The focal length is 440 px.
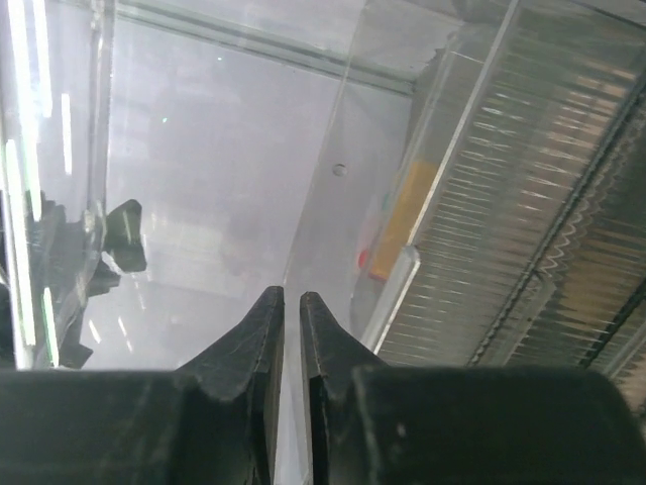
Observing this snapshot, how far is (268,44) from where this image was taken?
2.182 ft

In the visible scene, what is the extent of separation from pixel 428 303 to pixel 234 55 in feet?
2.013

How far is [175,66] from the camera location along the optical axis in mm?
647

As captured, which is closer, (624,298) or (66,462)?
(66,462)

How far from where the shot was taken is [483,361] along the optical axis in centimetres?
18.4

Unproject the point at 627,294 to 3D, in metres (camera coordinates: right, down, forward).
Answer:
(0.121, 0.021, 0.179)

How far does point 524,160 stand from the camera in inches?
5.84

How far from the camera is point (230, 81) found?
66.5cm

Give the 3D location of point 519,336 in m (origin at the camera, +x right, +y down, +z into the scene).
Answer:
(0.079, 0.038, 0.180)

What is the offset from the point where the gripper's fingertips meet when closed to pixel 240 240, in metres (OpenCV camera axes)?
(-0.116, -0.022, 0.519)

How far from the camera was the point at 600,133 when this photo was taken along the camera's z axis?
0.478 feet

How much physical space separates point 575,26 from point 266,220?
0.569 meters

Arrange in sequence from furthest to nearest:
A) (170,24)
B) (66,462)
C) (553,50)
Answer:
(170,24) → (553,50) → (66,462)

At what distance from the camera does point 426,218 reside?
6.12 inches

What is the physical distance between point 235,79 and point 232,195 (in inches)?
7.05

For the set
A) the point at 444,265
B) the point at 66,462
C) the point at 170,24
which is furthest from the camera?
the point at 170,24

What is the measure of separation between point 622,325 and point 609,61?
11.0 centimetres

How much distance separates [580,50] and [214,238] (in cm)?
58.1

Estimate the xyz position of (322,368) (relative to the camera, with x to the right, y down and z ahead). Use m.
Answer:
(0.000, 0.023, 0.080)

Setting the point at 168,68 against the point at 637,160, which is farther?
the point at 168,68

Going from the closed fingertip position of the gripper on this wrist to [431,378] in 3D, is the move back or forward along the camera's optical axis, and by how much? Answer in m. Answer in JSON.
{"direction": "back", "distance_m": 0.115}

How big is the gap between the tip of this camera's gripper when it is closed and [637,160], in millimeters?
126

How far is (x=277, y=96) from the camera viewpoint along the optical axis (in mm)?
680

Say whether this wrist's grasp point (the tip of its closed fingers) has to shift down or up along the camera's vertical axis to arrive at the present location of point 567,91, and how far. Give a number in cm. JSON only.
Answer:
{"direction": "up", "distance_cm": 6.7}

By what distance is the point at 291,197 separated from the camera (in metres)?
0.684

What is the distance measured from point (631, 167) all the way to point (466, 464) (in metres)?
0.159

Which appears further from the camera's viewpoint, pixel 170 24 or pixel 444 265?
pixel 170 24
